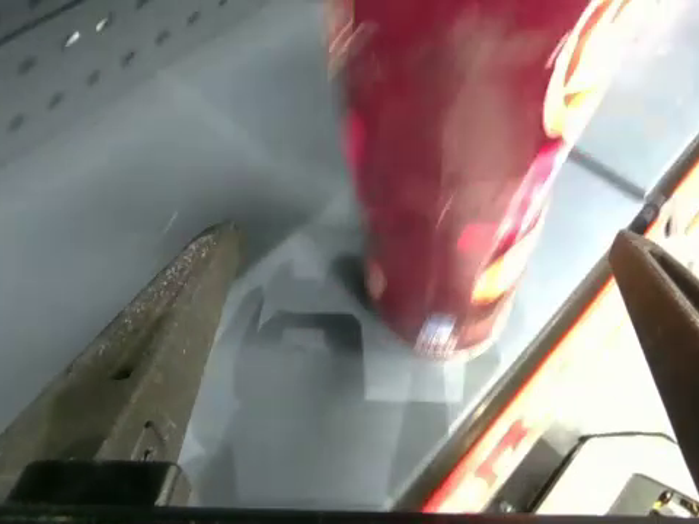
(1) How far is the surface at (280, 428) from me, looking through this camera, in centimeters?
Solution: 19.8 centimeters
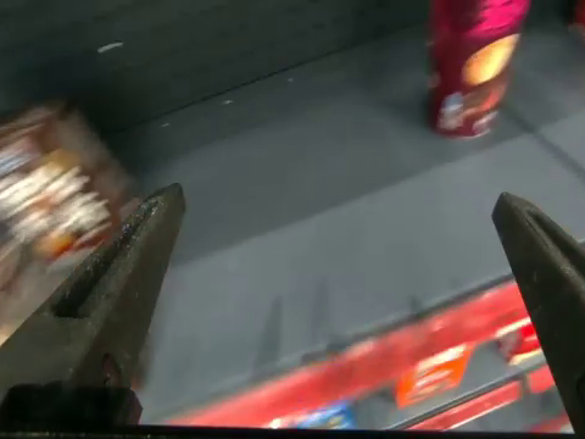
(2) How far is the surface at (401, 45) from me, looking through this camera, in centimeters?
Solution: 49.6 centimeters
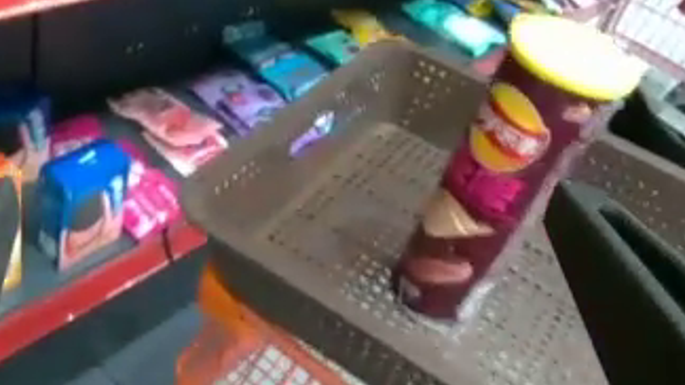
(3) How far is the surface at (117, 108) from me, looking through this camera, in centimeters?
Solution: 92.9 centimeters
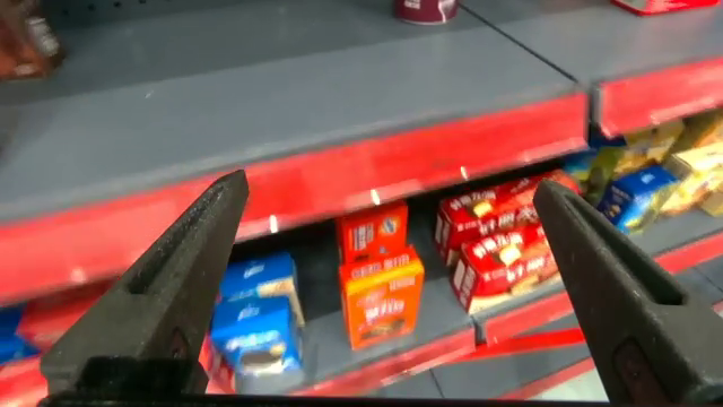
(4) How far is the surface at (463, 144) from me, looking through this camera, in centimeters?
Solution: 25.5 centimeters
